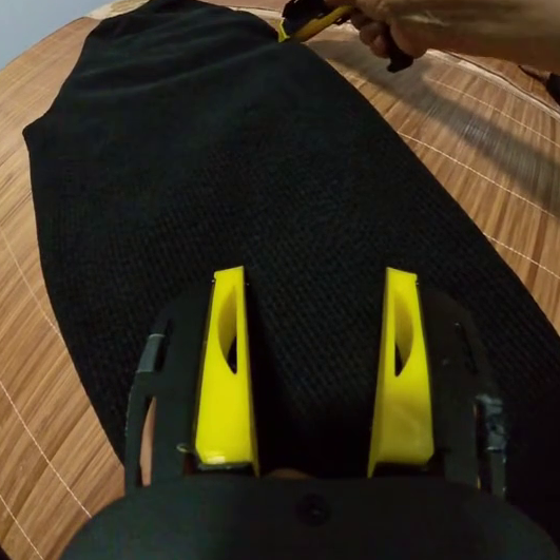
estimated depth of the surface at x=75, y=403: 18.1 cm
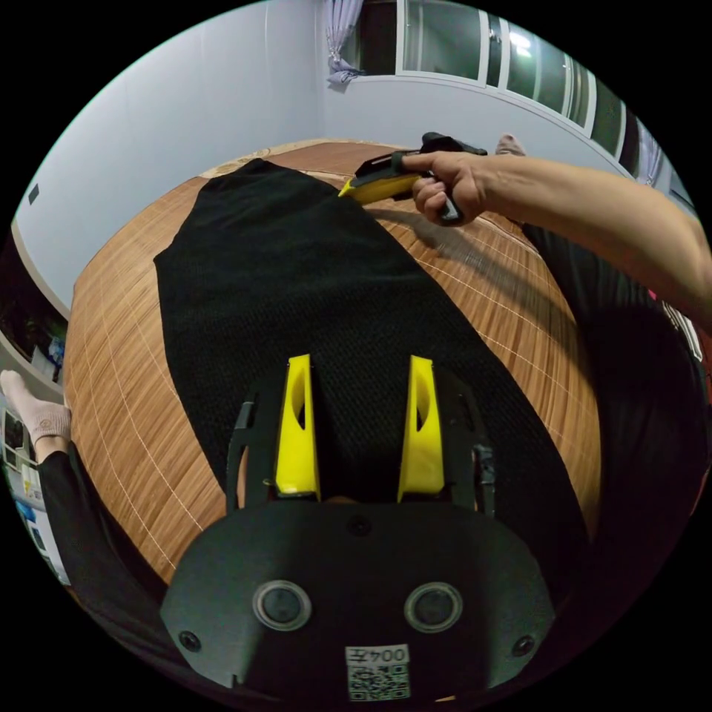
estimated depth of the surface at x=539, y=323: 24.2 cm
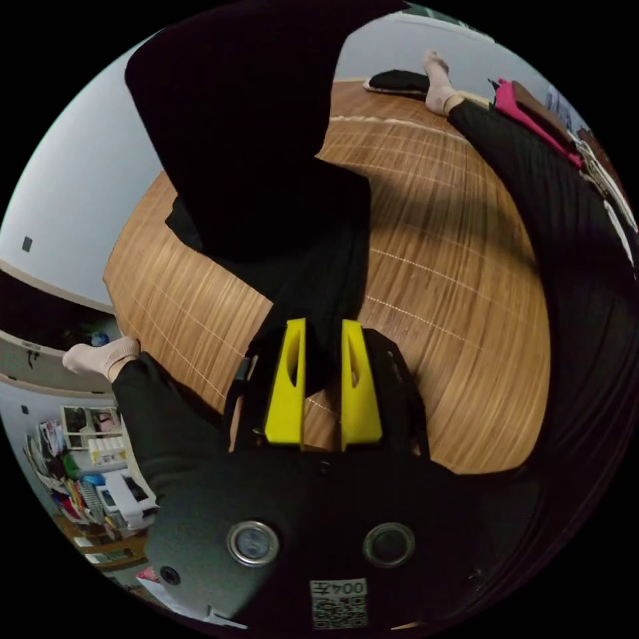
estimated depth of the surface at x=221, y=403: 27.8 cm
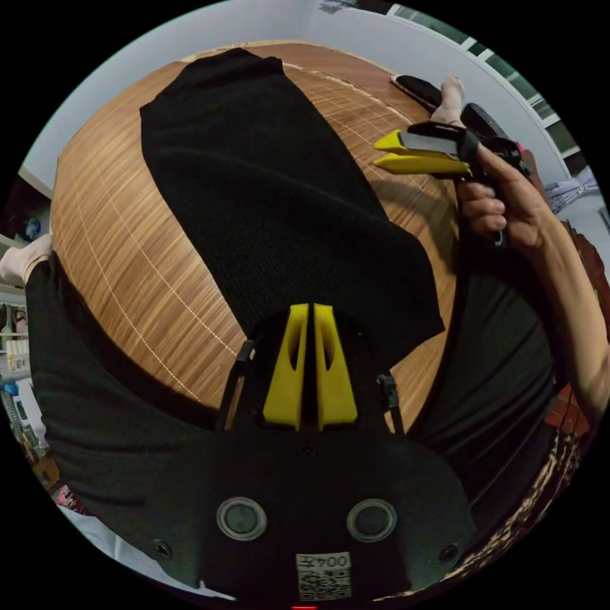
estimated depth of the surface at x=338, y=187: 22.5 cm
